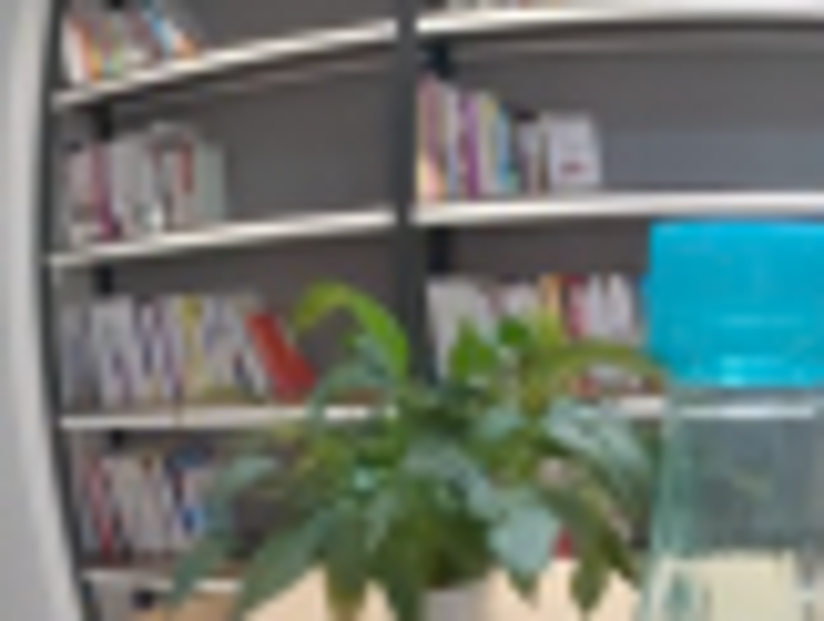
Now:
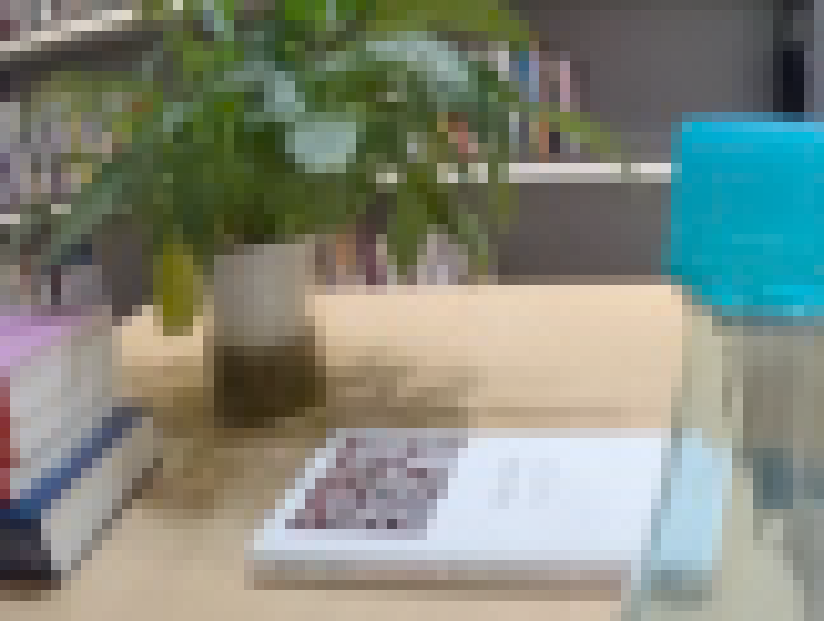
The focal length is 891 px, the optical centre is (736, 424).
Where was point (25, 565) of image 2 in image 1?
out of view
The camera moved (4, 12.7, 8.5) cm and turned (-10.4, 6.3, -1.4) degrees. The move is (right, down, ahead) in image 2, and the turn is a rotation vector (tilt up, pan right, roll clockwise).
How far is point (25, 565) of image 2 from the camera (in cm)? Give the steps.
In image 1: out of view, so can't triangulate
Estimated depth ≈ 36.3 cm
